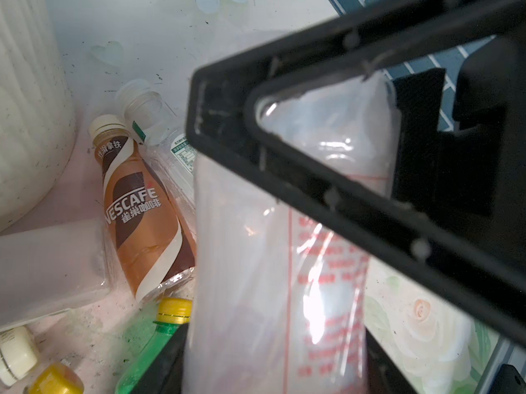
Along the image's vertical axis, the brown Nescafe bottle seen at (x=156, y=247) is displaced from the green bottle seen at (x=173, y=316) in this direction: up.
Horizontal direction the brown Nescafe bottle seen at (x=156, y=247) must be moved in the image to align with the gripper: right.
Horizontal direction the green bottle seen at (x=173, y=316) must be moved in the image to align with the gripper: right.
